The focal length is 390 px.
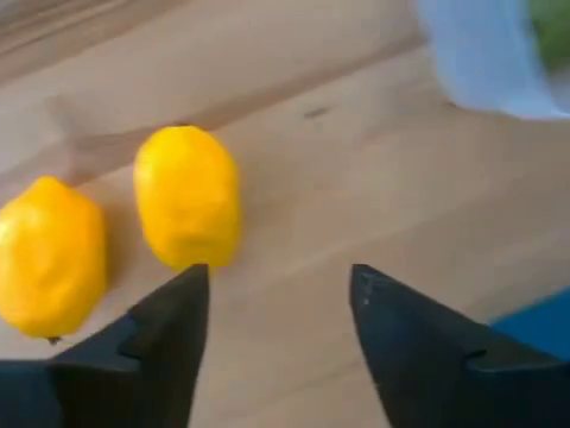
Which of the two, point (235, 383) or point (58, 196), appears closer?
point (58, 196)

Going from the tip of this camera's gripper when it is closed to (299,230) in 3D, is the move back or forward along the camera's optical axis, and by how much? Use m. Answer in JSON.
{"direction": "forward", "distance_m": 0.103}

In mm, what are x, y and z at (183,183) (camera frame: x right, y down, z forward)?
(-42, -12, 156)

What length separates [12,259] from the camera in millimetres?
147

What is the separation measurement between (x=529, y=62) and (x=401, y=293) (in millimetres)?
113

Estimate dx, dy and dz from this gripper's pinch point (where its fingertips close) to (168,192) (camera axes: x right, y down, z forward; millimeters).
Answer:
(-48, -29, 45)

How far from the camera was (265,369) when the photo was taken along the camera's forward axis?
223mm

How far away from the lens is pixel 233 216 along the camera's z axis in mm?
169

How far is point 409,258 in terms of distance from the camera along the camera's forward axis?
8.92 inches

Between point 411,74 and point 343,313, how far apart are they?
0.135m

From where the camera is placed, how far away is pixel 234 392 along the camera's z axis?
222 mm

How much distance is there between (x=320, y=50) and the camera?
0.650 ft

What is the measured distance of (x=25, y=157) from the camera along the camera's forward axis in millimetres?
181

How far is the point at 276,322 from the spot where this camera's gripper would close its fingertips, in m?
0.117

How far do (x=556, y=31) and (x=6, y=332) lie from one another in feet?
0.998

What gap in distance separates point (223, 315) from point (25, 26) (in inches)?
6.93

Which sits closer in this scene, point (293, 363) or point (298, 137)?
point (298, 137)

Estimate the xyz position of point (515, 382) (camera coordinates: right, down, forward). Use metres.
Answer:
(0.030, 0.022, 0.052)

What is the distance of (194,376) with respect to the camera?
0.086 meters

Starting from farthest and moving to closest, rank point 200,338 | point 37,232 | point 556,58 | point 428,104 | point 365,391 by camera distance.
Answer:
point 365,391 > point 428,104 > point 556,58 > point 37,232 > point 200,338

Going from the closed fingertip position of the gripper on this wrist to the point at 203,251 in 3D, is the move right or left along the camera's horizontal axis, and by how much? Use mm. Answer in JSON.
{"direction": "left", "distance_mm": 36}

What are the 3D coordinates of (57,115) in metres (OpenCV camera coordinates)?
(-0.113, -0.049, 0.181)

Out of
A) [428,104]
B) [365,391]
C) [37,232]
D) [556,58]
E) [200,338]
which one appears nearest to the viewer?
[200,338]

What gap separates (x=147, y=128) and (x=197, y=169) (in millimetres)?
52

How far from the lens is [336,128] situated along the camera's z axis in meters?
0.207

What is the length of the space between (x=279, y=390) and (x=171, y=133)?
16.0cm

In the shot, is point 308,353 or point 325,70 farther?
point 308,353
